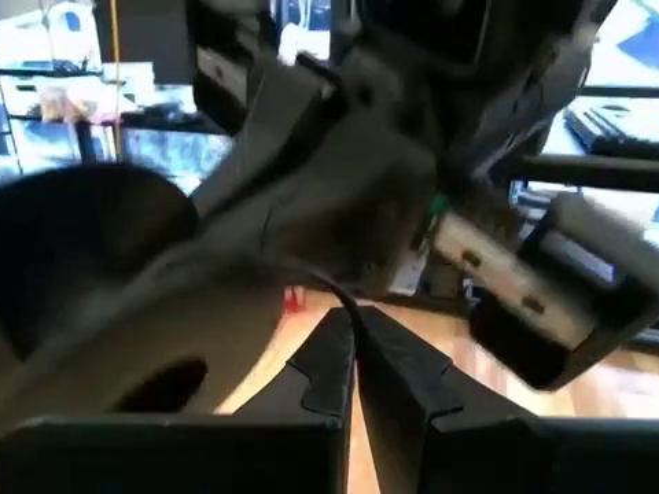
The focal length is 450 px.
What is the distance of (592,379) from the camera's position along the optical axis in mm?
479

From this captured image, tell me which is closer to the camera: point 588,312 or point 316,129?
point 588,312

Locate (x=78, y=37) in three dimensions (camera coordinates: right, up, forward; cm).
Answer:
(-183.1, 153.0, 312.5)

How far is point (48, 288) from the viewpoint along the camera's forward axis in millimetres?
87

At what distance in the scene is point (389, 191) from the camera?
122mm

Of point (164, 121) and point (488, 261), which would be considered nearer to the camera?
point (488, 261)

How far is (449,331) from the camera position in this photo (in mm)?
540

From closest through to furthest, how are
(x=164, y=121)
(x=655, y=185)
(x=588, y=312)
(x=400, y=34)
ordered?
(x=588, y=312) < (x=400, y=34) < (x=655, y=185) < (x=164, y=121)

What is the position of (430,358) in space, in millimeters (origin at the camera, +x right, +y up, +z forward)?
(16, -18, 74)

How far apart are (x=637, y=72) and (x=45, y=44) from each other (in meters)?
3.94

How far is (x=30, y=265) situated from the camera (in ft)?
0.27

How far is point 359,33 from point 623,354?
0.53 meters

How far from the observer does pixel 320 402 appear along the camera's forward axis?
2.36 inches

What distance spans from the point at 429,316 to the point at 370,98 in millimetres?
466

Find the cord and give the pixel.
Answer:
(331, 287)

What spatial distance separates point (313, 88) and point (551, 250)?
3.19 inches

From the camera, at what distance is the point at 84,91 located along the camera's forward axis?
2130mm

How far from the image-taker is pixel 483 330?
14.0 cm
